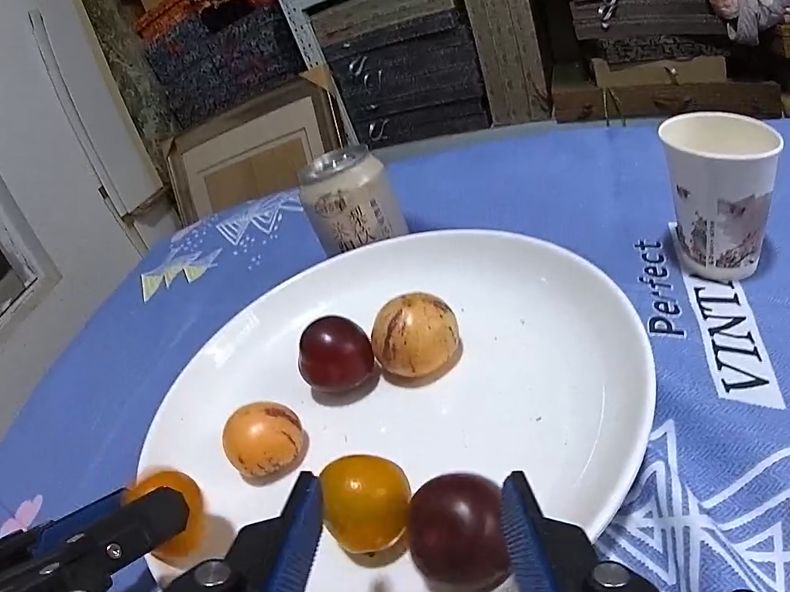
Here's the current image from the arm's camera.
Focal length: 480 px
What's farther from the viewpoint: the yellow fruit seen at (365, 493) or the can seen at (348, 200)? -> The can sits farther back.
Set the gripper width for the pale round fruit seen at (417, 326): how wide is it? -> The pale round fruit seen at (417, 326): about 4.3cm.
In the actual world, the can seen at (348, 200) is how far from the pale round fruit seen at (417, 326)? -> I'd say 12.6cm.
